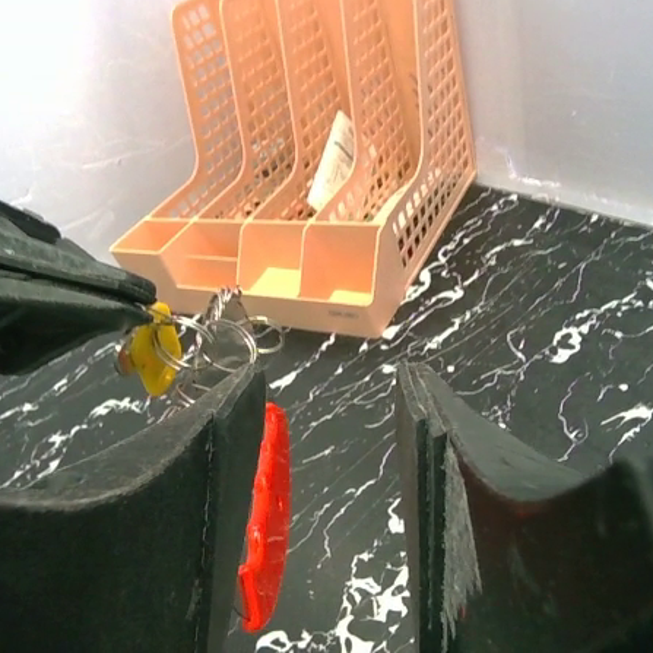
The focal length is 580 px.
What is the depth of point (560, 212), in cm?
62.9
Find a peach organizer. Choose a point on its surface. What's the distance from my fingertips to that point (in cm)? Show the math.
Where the fingertips would meet: pixel (329, 372), depth: about 14.9 cm
Peach organizer: pixel (289, 47), depth: about 64.8 cm
Forward = object depth - fingertip depth = 64.8 - 14.9 = 49.9 cm
Right of the fingertips: about -7.2 cm
Down from the fingertips: about -31.2 cm
Total distance = sqrt(forward^2 + right^2 + down^2) = sqrt(49.9^2 + (-7.2)^2 + (-31.2)^2) = 59.3 cm
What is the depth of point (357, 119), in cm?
63.5
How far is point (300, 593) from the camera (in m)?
0.373
